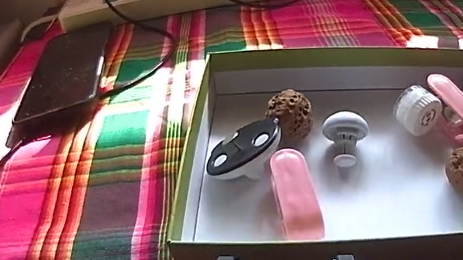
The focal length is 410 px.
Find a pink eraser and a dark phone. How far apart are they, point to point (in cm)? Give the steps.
Pink eraser: pixel (292, 185), depth ≈ 19.2 cm
Dark phone: pixel (61, 96), depth ≈ 27.8 cm
Offset across the image ≈ 18.7 cm
Depth offset = 27.8 − 19.2 = 8.6 cm
Distance = √(offset across the image² + depth offset²) = √(18.7² + 8.6²) = 20.6 cm
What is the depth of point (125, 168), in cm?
24.0
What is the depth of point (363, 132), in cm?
22.9
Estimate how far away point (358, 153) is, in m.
0.238
